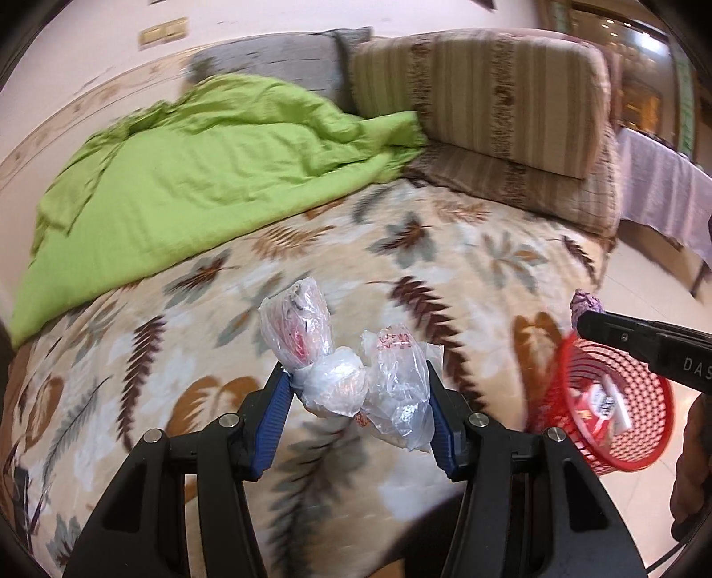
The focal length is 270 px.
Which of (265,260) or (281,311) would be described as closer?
(281,311)

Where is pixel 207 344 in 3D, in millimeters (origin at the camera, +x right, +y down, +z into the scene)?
(-189, 62, 311)

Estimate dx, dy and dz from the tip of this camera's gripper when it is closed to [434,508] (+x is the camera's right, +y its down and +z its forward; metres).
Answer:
(0.064, 0.136, 0.034)

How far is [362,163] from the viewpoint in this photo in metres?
0.657

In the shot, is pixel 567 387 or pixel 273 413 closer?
pixel 273 413

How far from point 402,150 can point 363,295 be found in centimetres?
54.5

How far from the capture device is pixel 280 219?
569mm

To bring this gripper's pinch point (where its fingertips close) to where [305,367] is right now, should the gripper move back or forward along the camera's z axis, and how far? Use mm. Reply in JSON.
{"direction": "back", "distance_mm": 32}

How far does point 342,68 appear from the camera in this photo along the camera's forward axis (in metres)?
0.743

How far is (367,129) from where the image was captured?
2.027ft

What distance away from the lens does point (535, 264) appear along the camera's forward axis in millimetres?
368

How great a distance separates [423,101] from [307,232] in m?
0.531

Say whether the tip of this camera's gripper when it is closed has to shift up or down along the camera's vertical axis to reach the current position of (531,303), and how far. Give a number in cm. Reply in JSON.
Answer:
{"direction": "up", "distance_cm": 2.4}

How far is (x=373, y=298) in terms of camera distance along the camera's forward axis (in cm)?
34.6

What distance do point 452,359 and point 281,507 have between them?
212mm

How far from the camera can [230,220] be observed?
1.710ft

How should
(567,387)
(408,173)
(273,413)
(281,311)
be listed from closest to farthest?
(273,413), (281,311), (567,387), (408,173)

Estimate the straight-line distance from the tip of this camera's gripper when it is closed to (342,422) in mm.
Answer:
118

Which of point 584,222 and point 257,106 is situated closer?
point 584,222

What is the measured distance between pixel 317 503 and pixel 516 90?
0.751 meters

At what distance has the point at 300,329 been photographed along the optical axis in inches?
4.11

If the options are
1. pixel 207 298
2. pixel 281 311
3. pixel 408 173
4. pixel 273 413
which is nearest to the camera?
pixel 273 413

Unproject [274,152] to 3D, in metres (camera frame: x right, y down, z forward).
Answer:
(-0.208, -0.374, 0.623)

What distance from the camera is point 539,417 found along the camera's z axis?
21.6 cm

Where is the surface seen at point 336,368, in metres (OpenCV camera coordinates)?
(-0.006, 0.026, 0.094)

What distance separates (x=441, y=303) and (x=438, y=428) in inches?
10.19

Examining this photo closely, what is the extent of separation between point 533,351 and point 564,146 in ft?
1.485
